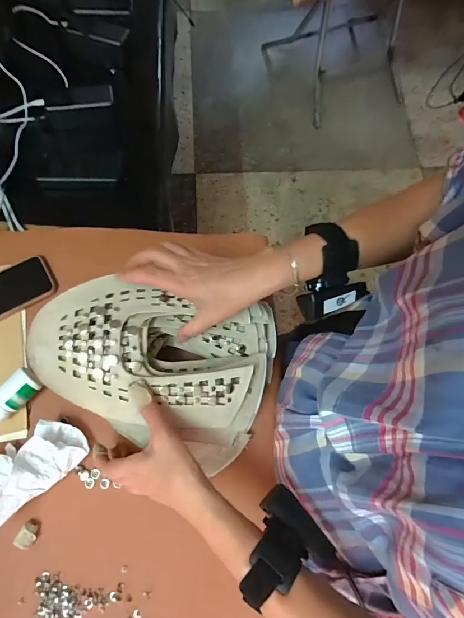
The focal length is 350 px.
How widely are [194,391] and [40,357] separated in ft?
0.58

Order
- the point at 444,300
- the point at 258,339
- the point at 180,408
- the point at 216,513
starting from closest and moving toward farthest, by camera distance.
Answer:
the point at 444,300, the point at 216,513, the point at 180,408, the point at 258,339

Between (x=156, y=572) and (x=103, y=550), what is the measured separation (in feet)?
0.23

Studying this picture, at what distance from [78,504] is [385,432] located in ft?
1.36

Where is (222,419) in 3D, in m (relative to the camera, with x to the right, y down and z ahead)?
(-0.015, 0.128, 0.401)

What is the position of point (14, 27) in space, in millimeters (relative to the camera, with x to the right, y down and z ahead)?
(-492, -632, 743)

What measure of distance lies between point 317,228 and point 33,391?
0.40 m

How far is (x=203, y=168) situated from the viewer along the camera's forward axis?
1.82 m

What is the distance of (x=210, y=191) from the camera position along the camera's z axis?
1.73m

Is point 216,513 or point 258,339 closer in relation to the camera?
point 216,513

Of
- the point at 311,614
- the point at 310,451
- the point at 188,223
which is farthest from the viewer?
the point at 188,223

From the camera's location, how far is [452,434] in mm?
189

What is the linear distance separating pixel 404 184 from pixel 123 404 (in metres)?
1.84

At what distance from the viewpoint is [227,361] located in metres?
0.44

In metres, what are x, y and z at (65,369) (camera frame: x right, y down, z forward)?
(-0.187, 0.068, 0.366)

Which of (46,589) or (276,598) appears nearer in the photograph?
(276,598)

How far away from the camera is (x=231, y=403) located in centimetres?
40.1

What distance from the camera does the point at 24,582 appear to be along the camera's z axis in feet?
1.24

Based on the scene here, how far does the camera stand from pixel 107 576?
0.39 m

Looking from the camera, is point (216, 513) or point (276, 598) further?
point (216, 513)

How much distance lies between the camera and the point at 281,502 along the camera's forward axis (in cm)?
33.9

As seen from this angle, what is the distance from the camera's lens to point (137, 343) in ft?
1.28

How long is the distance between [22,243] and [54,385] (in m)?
0.28
